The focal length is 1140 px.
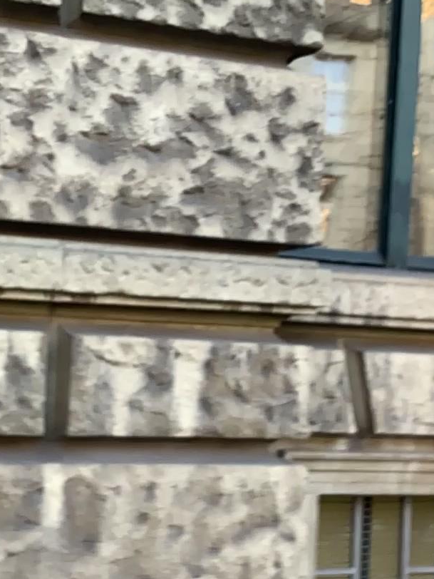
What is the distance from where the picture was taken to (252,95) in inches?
116

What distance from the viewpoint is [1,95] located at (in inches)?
107

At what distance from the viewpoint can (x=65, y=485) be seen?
2.74 m

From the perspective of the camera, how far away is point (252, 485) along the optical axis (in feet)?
9.48

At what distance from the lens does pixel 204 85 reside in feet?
9.49

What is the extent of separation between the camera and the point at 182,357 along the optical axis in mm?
2859

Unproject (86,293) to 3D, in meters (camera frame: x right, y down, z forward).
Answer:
(-0.31, 0.01, 2.75)

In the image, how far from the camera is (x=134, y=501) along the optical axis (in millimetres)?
2792

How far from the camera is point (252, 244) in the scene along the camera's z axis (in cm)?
299

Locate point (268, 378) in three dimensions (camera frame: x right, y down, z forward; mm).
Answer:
(134, 233, 2970)

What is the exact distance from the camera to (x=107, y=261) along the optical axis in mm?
2792
